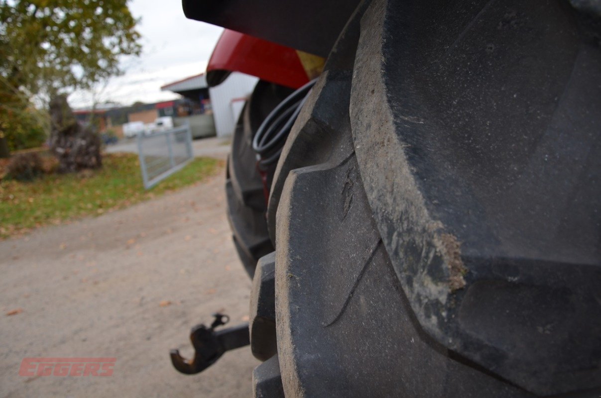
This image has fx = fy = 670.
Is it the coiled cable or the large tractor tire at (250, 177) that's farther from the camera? The large tractor tire
